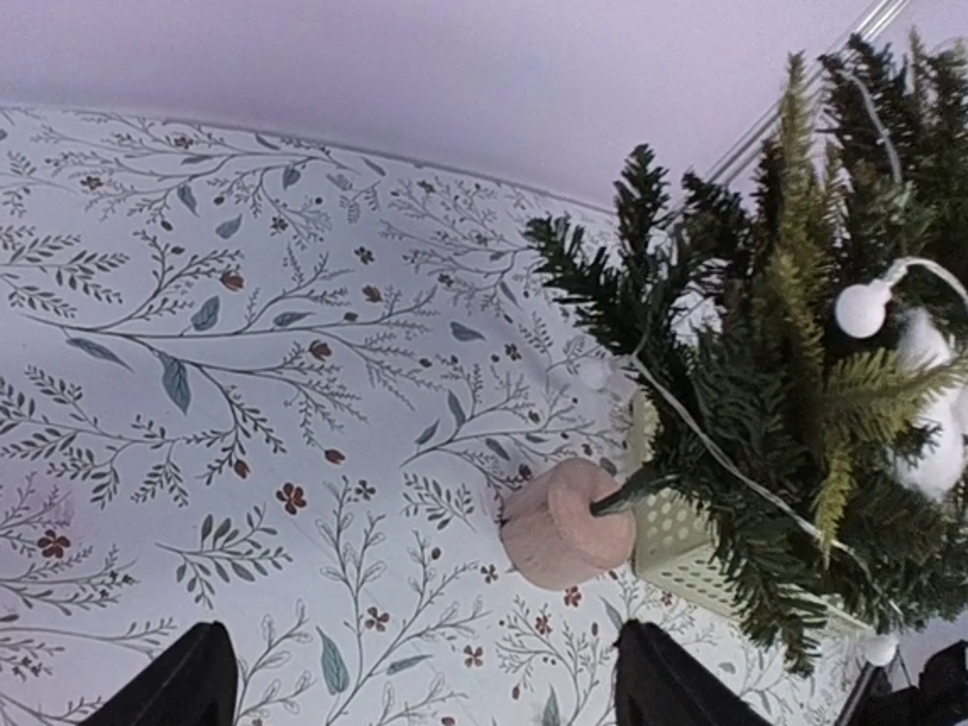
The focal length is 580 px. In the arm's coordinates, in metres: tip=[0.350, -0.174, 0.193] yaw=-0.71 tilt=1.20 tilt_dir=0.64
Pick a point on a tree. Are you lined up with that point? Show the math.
Tree: at (809, 407)
Going straight down, the gripper lands at: (218, 709)
Offset right in the image: about 0.128 m
Offset up in the image: about 0.075 m
Image right, in the arm's axes = (cos(yaw), sin(yaw)) = (cos(-0.71), sin(-0.71)) = (0.758, -0.652)
Image up, in the arm's axes = (-sin(yaw), cos(yaw)) = (0.652, 0.758)
Move = offset right * image right + offset up * image up = 0.128 * (0.758, -0.652) + 0.075 * (0.652, 0.758) = (0.146, -0.027) m
Target = tip + move = (0.350, -0.174) + (0.146, -0.027) = (0.496, -0.201) m
Length of the move = sqrt(0.146^2 + (-0.027)^2) = 0.148 m
Lined up (within 0.02 m)? 0.148 >= 0.02, so no
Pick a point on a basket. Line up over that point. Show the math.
Basket: at (674, 559)
Going straight down, the gripper lands at: (218, 709)
Offset right in the image: about 0.290 m
Offset up in the image: about 0.112 m
Image right, in the arm's axes = (cos(yaw), sin(yaw)) = (cos(-0.71), sin(-0.71)) = (0.758, -0.652)
Image up, in the arm's axes = (-sin(yaw), cos(yaw)) = (0.652, 0.758)
Move = offset right * image right + offset up * image up = 0.290 * (0.758, -0.652) + 0.112 * (0.652, 0.758) = (0.293, -0.104) m
Target = tip + move = (0.350, -0.174) + (0.293, -0.104) = (0.643, -0.278) m
Length of the move = sqrt(0.293^2 + (-0.104)^2) = 0.311 m
Lined up before moving (within 0.02 m)? 0.311 >= 0.02, so no
